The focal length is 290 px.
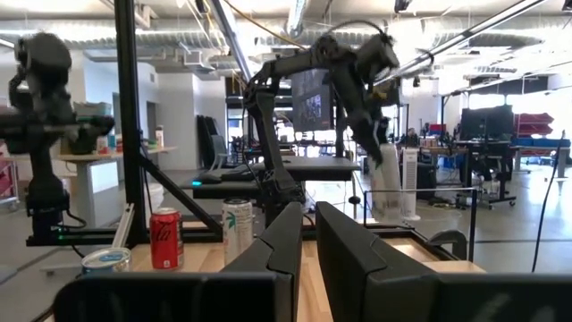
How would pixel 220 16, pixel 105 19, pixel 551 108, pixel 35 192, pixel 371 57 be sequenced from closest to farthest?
1. pixel 371 57
2. pixel 35 192
3. pixel 220 16
4. pixel 105 19
5. pixel 551 108

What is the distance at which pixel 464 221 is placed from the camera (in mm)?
3678

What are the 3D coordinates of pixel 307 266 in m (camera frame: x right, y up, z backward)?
(0.052, -0.218, -0.611)

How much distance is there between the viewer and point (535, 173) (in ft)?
16.756

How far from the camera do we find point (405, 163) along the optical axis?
14.009ft

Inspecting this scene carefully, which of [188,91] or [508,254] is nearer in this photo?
[508,254]

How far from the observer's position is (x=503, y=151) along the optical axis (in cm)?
436.4

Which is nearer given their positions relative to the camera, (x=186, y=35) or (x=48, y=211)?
(x=48, y=211)

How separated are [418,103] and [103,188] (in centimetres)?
508.1

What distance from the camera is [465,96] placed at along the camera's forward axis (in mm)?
5142

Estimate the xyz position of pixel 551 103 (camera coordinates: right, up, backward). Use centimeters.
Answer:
(449.5, 99.5, -480.8)

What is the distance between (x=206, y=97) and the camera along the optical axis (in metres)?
5.248

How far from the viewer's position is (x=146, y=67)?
5.056 meters

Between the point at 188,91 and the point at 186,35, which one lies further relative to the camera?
the point at 188,91

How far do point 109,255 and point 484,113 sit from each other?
5.122 metres

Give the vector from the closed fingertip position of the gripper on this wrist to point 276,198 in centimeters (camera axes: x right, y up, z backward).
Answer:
(-2.8, -7.2, -63.8)

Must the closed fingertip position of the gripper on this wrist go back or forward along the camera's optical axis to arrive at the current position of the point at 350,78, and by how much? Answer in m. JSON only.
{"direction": "forward", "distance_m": 0.462}

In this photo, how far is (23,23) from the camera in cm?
408.4

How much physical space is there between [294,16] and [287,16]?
530mm

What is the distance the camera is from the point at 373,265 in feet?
0.203

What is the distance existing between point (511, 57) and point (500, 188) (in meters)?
2.299

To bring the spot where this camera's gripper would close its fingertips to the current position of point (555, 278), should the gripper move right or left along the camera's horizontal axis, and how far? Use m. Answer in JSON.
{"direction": "right", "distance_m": 0.023}

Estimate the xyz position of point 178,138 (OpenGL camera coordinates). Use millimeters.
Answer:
(-1899, 444, -5235)

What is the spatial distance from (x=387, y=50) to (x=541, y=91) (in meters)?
6.134

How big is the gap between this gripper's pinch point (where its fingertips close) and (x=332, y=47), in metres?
0.540

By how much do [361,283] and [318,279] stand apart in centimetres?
52.9

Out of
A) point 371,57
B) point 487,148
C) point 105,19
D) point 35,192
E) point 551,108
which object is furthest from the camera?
point 551,108
